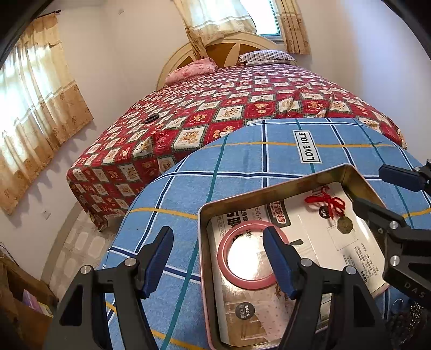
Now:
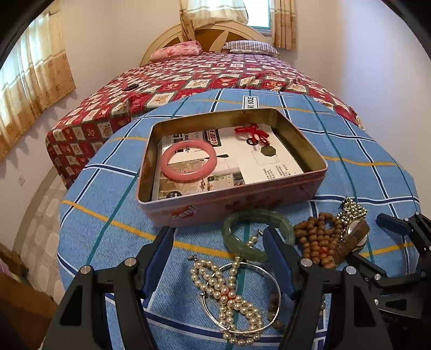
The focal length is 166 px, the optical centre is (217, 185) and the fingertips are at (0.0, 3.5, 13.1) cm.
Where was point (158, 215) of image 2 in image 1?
out of view
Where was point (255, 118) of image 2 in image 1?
[327, 178]
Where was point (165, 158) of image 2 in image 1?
[222, 254]
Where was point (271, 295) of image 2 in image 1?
out of view
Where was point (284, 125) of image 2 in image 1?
[356, 181]
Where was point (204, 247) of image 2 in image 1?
out of view
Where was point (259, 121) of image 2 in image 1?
[329, 181]
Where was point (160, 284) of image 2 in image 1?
out of view
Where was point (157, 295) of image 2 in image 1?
out of view
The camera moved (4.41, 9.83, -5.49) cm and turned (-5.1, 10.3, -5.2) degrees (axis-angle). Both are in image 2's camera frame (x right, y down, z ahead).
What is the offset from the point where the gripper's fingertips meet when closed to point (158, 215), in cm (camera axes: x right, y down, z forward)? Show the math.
In image 1: out of view, so can't triangulate
Estimated depth ≈ 15.0 cm
Right of the camera ≈ -5.6 cm
Down from the camera ≈ 2.9 cm
Offset = (right, down, depth) - fingertips = (-5.6, 2.9, 15.0) - (0.0, 3.5, 13.1) = (-5.6, -0.6, 1.9) cm
Between the fingers? no
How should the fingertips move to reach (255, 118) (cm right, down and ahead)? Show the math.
In image 1: (327, 178)
Lens distortion: too large to triangulate
Estimated depth ≈ 25.5 cm
Right of the camera ≈ 6.4 cm
Down from the camera ≈ -11.2 cm
Offset = (right, down, depth) - fingertips = (6.4, -11.2, 25.5) - (0.0, 3.5, 13.1) = (6.4, -14.7, 12.4) cm
Between the fingers? no
